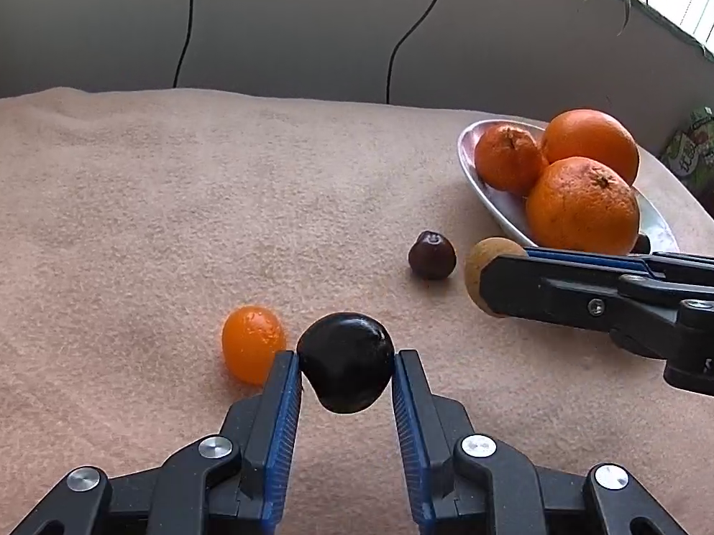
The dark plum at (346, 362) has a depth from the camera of 11.4cm.
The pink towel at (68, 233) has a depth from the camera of 18.5cm.
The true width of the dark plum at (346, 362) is 2.6cm.
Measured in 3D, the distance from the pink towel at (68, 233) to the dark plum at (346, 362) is 15.8cm.
